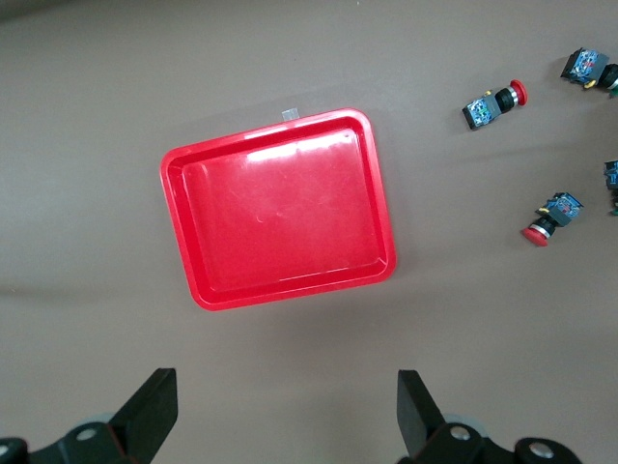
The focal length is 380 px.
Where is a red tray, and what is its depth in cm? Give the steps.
Location: (280, 213)
Edges: (177, 236), (382, 190)
Span in pixels = sqrt((382 - 177)^2 + (236 - 190)^2) = 210 px
Real span ≈ 32.8 cm
Distance from the camera = focal length * real span / span in pixels = 380 * 32.8 / 210 = 59.4 cm
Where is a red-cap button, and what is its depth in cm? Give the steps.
Location: (531, 234)
Edges: (524, 229), (546, 244)
Span in pixels = sqrt((546 - 524)^2 + (244 - 229)^2) = 27 px
Real span ≈ 3.7 cm
Distance from the camera = focal length * real span / span in pixels = 380 * 3.7 / 27 = 52.1 cm
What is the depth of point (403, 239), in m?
0.585
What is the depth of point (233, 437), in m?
0.668
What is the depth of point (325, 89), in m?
0.562
